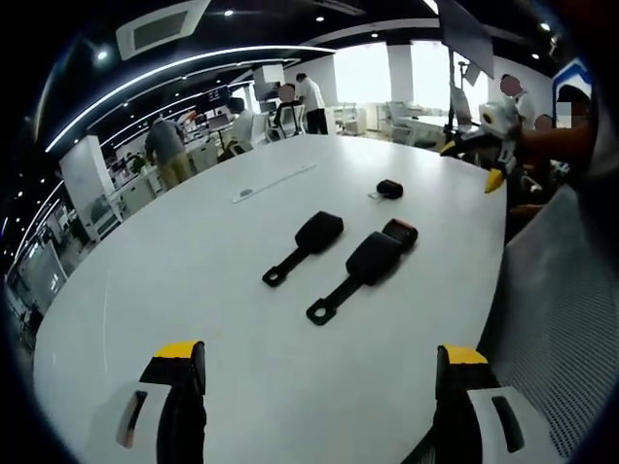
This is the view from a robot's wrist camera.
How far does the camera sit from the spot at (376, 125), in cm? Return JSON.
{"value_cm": 412.1}
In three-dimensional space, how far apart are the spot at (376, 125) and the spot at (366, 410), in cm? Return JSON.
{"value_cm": 498.6}
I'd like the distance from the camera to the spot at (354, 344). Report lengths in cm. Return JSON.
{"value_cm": 19.9}
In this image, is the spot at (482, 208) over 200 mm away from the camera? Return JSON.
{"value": true}
